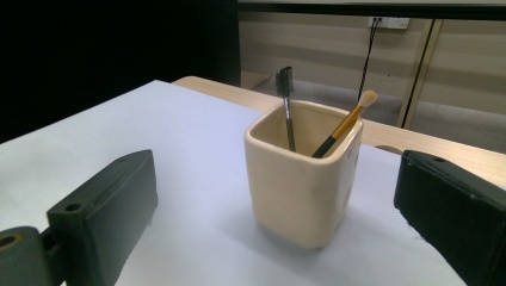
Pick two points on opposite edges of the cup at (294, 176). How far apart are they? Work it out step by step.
Real span ≈ 12.9 cm
Edges: (282, 236), (311, 103)
Span in the image = √((311 − 282)² + (236 − 103)²) = 136 px
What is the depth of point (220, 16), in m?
1.293
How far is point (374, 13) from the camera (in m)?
0.884
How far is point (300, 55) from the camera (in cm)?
152.0
